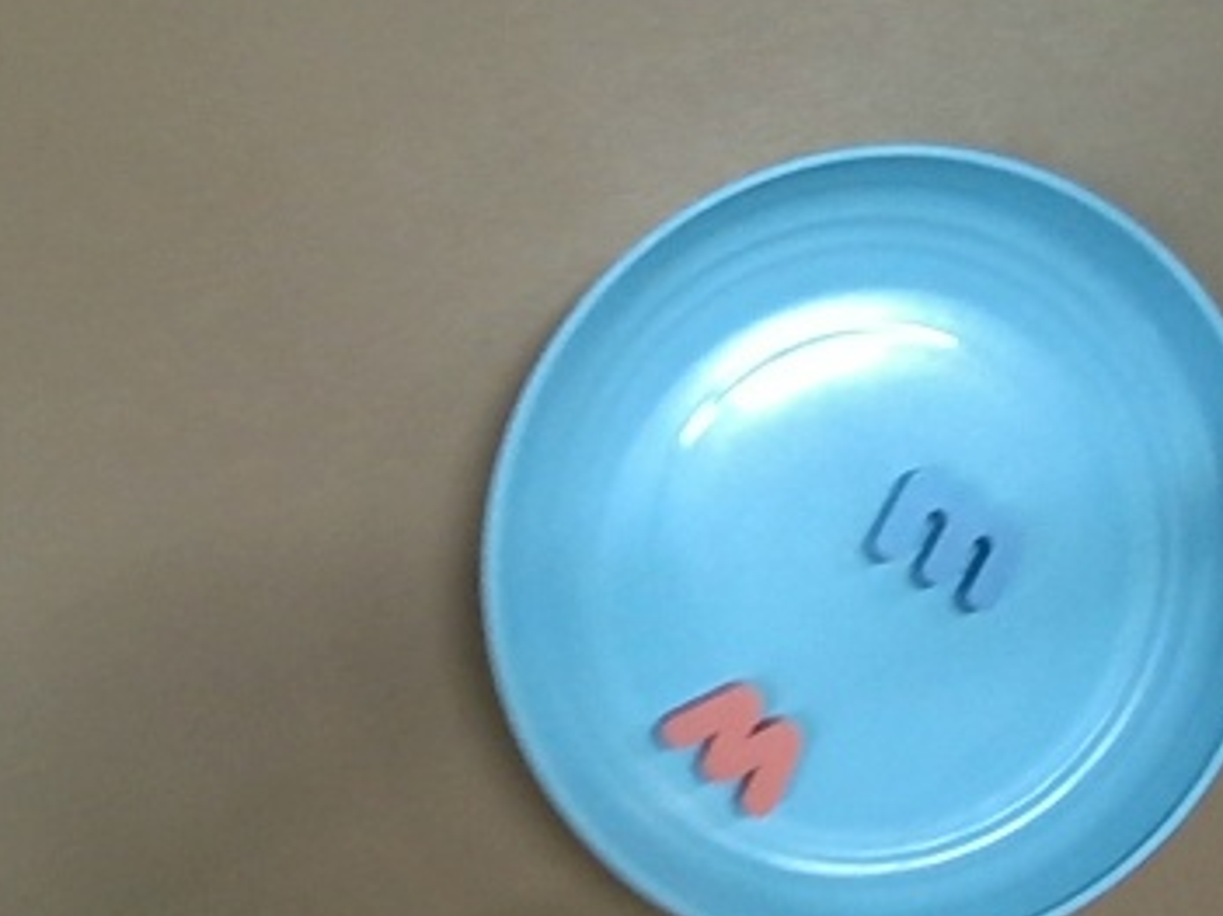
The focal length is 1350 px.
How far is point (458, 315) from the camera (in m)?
0.323
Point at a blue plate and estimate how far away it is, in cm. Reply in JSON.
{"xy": [883, 513], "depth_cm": 33.7}
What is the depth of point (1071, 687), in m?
0.352
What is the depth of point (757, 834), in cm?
34.3
